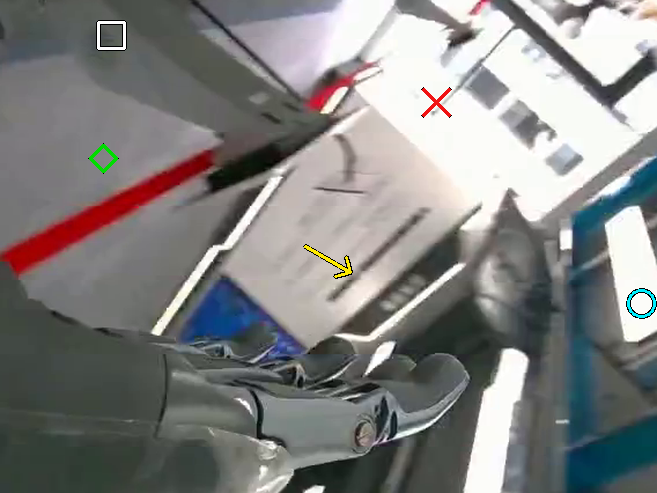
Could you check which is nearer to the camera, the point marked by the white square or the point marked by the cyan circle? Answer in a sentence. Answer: Of the point marked by the white square and the point marked by the cyan circle, the camera is closer to the point marked by the white square.
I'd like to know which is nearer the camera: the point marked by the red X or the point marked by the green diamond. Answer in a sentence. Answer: In this photo, of the point marked by the red X and the point marked by the green diamond, the one closer to the camera is the point marked by the green diamond.
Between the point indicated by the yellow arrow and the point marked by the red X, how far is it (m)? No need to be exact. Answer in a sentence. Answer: Between the point marked by the red X and the point indicated by the yellow arrow, the distance is 2.1 m.
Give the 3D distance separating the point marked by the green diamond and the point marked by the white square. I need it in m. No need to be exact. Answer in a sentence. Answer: The distance from the point marked by the green diamond to the point marked by the white square is 1.7 m.
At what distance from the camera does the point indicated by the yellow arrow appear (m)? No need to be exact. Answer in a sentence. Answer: Relative to the camera, the point indicated by the yellow arrow sits at a depth of 5.7 m.
